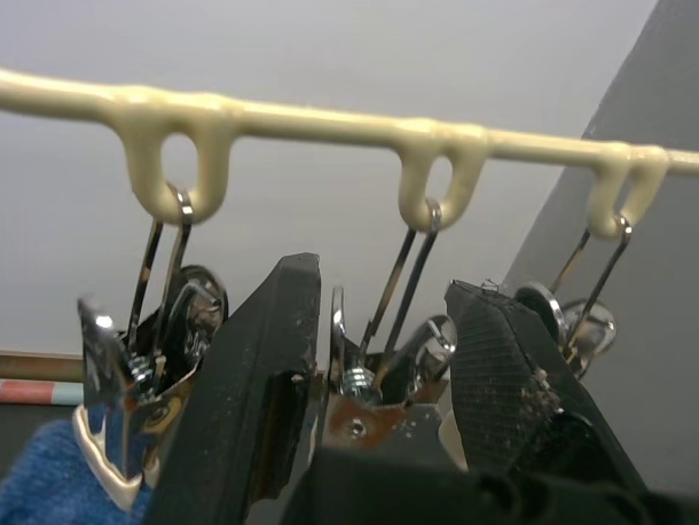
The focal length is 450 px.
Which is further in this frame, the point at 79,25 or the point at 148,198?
the point at 79,25

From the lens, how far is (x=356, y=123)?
88mm

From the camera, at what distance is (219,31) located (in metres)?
0.559

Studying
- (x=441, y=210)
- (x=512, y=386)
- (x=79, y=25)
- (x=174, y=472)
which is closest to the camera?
(x=174, y=472)

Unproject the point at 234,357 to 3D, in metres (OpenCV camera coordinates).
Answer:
(-0.017, 0.014, 0.066)

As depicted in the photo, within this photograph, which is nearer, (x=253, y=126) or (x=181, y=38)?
(x=253, y=126)

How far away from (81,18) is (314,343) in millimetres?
621

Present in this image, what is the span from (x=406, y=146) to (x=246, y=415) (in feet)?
0.207

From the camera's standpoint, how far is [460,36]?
0.612 metres

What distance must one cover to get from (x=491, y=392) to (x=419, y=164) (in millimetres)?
49

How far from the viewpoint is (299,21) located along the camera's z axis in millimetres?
570

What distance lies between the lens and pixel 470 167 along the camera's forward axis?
10.4 centimetres

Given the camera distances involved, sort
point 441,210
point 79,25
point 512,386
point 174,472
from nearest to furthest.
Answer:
point 174,472 → point 512,386 → point 441,210 → point 79,25

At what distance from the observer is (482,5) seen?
592mm

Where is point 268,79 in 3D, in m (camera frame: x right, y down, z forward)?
(-0.108, -0.244, 0.596)

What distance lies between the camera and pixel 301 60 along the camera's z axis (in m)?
0.596

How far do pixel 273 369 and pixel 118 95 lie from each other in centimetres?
5.0

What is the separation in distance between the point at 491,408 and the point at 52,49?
0.651 metres

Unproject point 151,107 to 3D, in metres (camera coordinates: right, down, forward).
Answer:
(-0.032, -0.025, 0.072)

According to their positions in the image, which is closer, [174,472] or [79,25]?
[174,472]

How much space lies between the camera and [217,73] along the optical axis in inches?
22.83

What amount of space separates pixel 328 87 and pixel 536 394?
60.9cm

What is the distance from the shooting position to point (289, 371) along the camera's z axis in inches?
2.52
